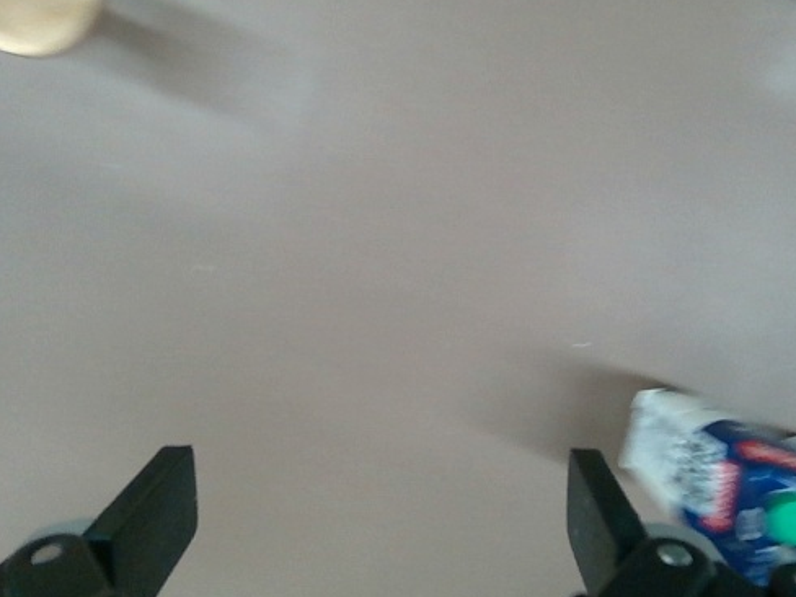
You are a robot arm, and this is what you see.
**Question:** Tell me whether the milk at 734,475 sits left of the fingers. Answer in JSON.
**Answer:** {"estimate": false}

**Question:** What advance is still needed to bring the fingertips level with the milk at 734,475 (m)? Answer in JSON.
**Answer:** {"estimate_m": 0.226}

